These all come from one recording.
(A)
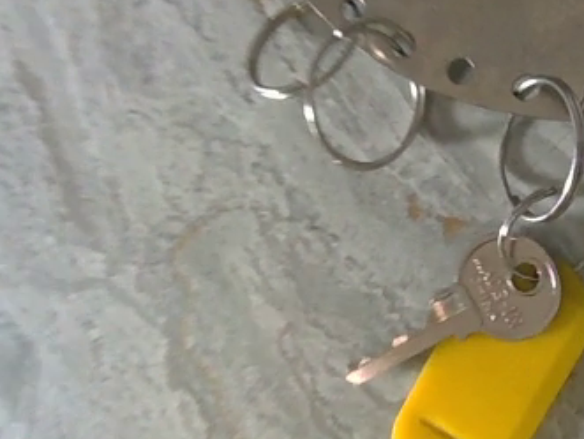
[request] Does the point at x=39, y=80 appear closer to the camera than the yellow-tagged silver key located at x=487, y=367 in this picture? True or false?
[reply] False.
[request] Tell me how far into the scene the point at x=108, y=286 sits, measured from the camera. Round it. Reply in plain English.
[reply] I'd estimate 6 in.
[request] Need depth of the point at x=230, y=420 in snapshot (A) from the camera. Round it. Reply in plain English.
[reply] It's about 5 in away.
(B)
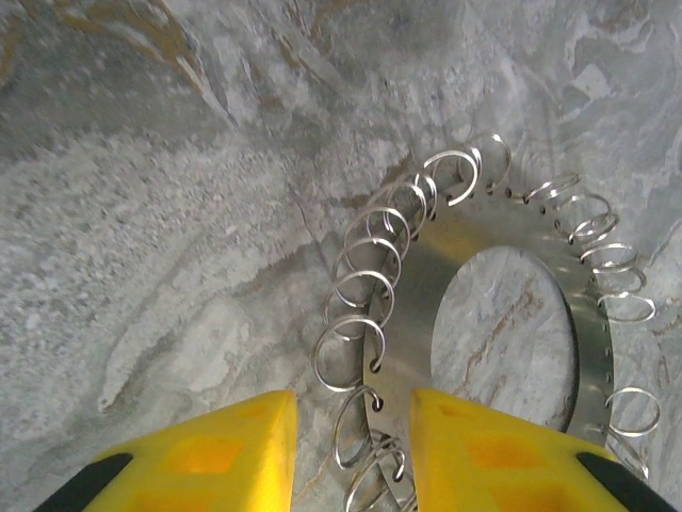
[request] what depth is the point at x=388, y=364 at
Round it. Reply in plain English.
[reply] Approximately 5 in.
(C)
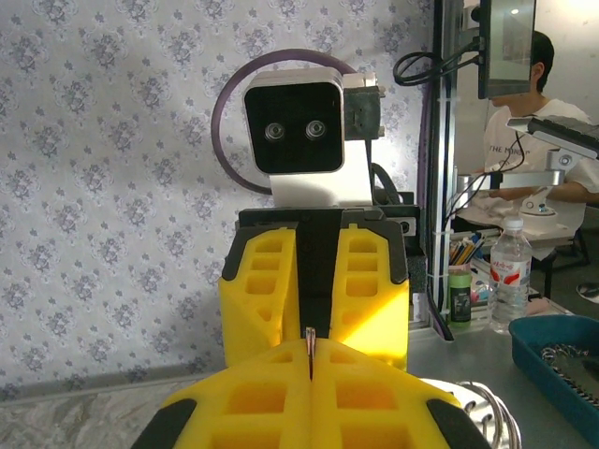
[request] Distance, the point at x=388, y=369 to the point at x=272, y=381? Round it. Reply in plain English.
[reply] It comes to 1 in.
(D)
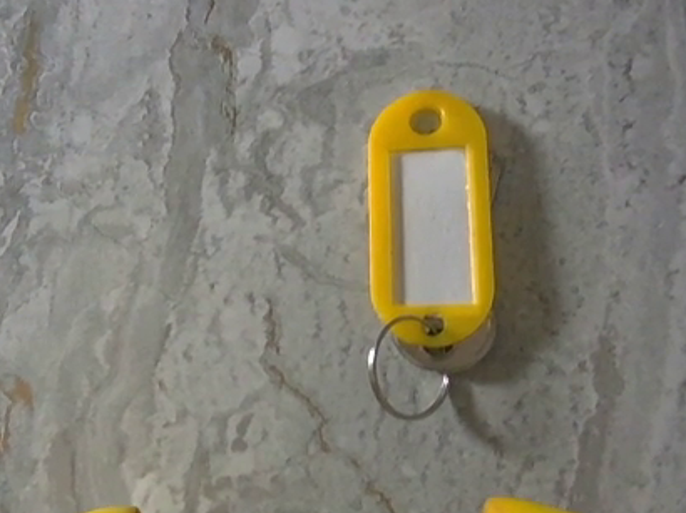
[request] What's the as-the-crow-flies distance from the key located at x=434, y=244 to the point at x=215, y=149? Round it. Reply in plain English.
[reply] Roughly 2 in.
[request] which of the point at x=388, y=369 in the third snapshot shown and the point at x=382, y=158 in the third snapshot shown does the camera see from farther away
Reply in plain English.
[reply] I think the point at x=382, y=158 in the third snapshot shown.
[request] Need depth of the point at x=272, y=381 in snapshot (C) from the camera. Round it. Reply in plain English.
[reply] The depth is 3 in.
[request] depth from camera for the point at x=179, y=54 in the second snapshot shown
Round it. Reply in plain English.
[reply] The camera is 4 in from the point at x=179, y=54 in the second snapshot shown.
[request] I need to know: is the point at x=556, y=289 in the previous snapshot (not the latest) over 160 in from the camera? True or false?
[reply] False.
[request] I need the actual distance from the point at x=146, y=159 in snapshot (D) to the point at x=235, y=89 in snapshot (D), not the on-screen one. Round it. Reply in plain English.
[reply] About 1 in, straight-line.
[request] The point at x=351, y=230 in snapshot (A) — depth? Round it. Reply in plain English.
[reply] About 5 in from the camera.
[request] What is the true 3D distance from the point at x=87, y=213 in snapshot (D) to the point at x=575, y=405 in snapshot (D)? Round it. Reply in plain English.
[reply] 4 in or so.
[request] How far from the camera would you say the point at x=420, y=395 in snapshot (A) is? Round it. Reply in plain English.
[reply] Roughly 5 in from the viewpoint.
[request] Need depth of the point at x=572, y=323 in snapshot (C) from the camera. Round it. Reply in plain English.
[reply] Looks like 25 in.
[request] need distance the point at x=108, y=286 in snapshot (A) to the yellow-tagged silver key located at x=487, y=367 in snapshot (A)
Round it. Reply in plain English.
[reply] They're about 3 in apart.
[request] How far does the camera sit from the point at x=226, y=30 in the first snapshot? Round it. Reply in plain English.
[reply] It's about 6 in away.
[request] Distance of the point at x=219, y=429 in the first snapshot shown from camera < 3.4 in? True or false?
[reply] False.
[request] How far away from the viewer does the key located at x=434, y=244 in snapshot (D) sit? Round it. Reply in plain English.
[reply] About 5 in from the camera.
